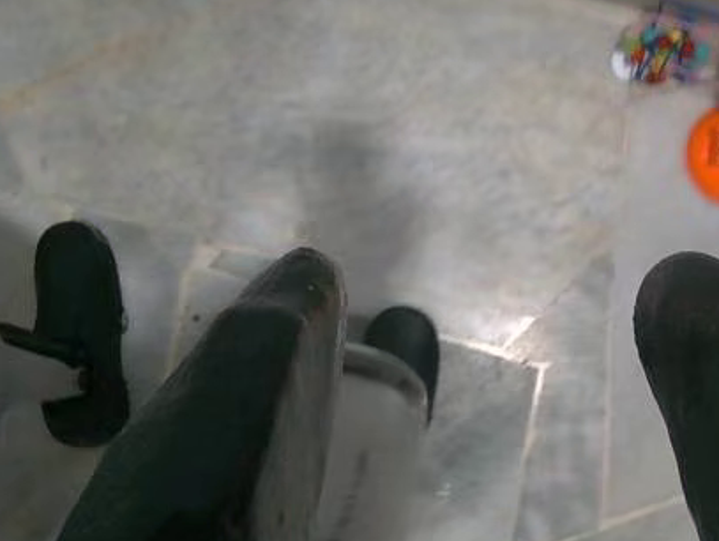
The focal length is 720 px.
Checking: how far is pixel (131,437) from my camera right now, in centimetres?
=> 6.5 cm
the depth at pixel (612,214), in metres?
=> 0.609 m
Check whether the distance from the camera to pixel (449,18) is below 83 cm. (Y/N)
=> Y
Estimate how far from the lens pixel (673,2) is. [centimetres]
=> 57.1 cm
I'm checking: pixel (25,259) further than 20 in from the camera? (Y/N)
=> Y
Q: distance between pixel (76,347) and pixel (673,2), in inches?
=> 23.1 in
